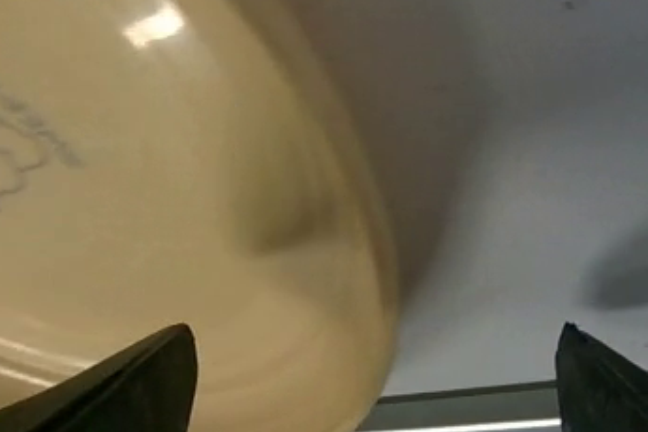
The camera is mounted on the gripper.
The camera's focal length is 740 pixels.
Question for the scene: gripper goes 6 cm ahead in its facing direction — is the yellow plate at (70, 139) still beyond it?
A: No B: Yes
A
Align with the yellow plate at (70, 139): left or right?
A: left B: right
A
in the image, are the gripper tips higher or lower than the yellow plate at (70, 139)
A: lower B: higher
A
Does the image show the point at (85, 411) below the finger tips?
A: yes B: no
A
